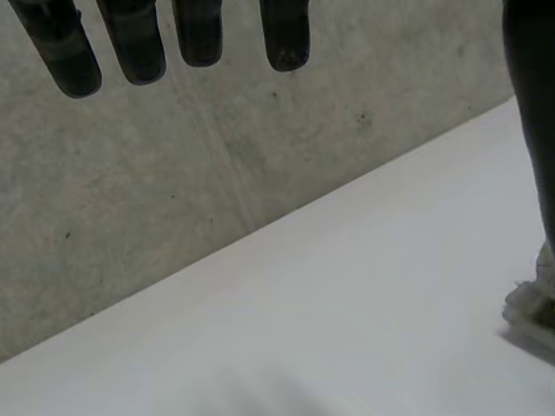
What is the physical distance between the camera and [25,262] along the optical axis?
1.988ft

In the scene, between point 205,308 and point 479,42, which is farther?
point 479,42

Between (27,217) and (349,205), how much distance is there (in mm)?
379

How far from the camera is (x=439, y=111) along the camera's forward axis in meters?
0.79

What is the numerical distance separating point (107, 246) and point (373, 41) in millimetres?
456

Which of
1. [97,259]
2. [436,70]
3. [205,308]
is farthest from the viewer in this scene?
[436,70]

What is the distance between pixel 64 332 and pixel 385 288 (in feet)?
1.28

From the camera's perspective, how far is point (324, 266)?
518 mm

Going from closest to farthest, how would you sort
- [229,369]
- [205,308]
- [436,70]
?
1. [229,369]
2. [205,308]
3. [436,70]

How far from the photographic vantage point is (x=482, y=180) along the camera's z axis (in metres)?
0.60

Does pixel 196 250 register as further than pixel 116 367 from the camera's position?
Yes

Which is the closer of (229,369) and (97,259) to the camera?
(229,369)

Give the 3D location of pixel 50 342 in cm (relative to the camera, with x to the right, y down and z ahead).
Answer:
(-26.1, 15.6, 60.0)

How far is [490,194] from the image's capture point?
562 mm

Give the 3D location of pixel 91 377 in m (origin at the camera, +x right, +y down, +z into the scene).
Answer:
(-0.166, 0.152, 0.463)

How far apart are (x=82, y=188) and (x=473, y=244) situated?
44.1 centimetres

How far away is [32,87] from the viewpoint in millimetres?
592

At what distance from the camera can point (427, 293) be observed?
427 millimetres

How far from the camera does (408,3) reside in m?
0.76

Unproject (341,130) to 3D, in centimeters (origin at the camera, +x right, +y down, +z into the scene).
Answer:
(9.1, -11.0, 73.6)

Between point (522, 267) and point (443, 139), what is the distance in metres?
0.37

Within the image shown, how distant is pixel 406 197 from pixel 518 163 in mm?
144

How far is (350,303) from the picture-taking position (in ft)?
1.46
